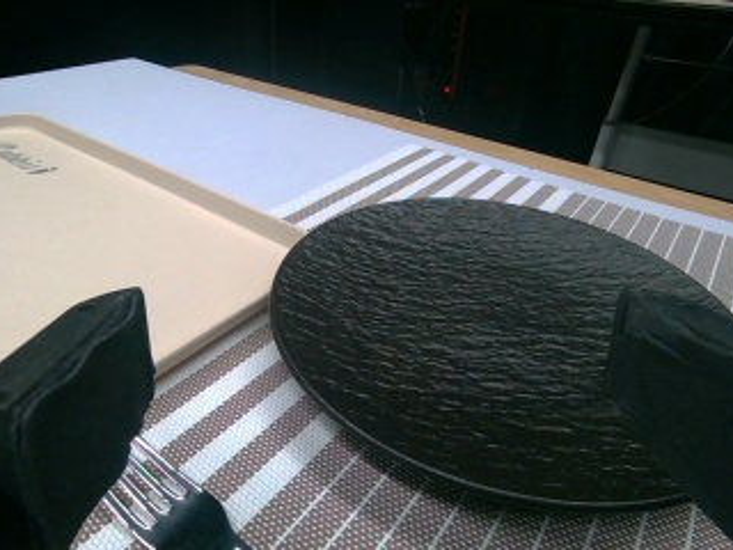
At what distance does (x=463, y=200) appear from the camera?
32.2cm

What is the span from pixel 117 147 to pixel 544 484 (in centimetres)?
37.3

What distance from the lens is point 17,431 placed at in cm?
5.3

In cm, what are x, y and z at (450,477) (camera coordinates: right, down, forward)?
(2.5, 6.2, 15.4)

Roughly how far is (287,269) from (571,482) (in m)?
0.149

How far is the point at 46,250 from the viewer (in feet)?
0.903

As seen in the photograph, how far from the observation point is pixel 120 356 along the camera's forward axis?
7.2 centimetres

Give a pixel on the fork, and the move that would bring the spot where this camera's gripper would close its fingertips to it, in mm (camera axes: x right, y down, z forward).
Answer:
[156, 496], offset (-71, 68, 49)

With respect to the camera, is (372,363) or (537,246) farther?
(537,246)

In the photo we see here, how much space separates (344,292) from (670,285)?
0.164 m

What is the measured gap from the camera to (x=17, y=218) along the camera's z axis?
0.994 feet

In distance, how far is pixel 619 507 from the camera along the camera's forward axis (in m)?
0.153

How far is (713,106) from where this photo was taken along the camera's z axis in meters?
1.468

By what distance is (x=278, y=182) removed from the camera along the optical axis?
0.382 meters

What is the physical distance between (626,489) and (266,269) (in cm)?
19.3

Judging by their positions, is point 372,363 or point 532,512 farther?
point 372,363

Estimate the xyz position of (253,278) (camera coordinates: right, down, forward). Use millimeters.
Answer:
(-62, 2, 268)

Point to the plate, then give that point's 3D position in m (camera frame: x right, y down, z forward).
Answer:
(466, 333), at (0.046, 0.027, 0.234)

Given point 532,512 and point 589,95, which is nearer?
point 532,512
